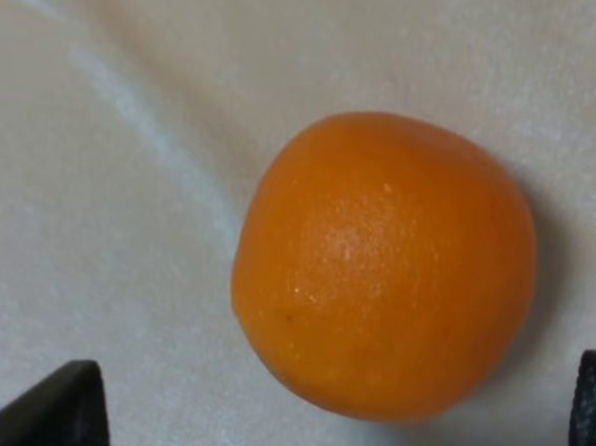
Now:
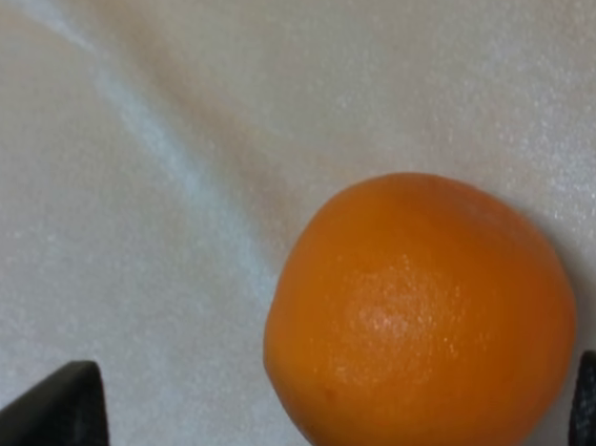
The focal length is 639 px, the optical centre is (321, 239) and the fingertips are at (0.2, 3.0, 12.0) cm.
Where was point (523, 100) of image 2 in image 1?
[481, 45]
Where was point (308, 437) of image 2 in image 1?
[275, 372]
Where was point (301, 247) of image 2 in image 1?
[264, 184]
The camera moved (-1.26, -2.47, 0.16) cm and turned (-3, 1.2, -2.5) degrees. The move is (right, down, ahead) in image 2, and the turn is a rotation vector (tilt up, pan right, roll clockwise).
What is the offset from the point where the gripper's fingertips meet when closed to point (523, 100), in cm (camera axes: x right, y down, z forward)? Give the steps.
Match in image 1: (481, 45)
Lens distortion: small
Corrected for the turn = (481, 45) rotated by (3, -1.2, 2.5) degrees = (479, 16)
Disparity in y = 16 - 100 = -84 px
Pixels from centre = 16 - 239 = -223 px
Depth = (focal length * move down - pixels from centre * move ahead) / disparity = (639 * (-2.47) - (-223) * 0.16) / (-84) = (-1578.33 - (-35.68)) / (-84) = -1542.65 / (-84) = 18.4 cm
Right of the camera = (x - centre x) * depth / focal length = (523 - 321) * 18.4 / 639 = 5.8 cm
Down from the camera = (y - centre y) * depth / focal length = (100 - 239) * 18.4 / 639 = -4.0 cm
From the fingertips = (right, down, depth) - fingertips = (5.8, -4.0, 18.4) - (0.2, 3.0, 12.0) = (5.6, -7.0, 6.4) cm
Between the fingers? no
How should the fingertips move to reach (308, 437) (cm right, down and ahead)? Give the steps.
Match in image 1: (275, 372)
Lens distortion: small
Corrected for the turn = (275, 372) rotated by (3, -1.2, 2.5) degrees = (257, 335)
Disparity in y = 335 - 437 = -102 px
Pixels from centre = 335 - 239 = 96 px
Depth = (focal length * move down - pixels from centre * move ahead) / disparity = (639 * (-2.47) - 96 * 0.16) / (-102) = (-1578.33 - 15.36) / (-102) = -1593.69 / (-102) = 15.6 cm
Right of the camera = (x - centre x) * depth / focal length = (308 - 321) * 15.6 / 639 = -0.3 cm
Down from the camera = (y - centre y) * depth / focal length = (437 - 239) * 15.6 / 639 = 4.8 cm
From the fingertips = (right, down, depth) - fingertips = (-0.3, 4.8, 15.6) - (0.2, 3.0, 12.0) = (-0.5, 1.8, 3.6) cm
Between the fingers? no
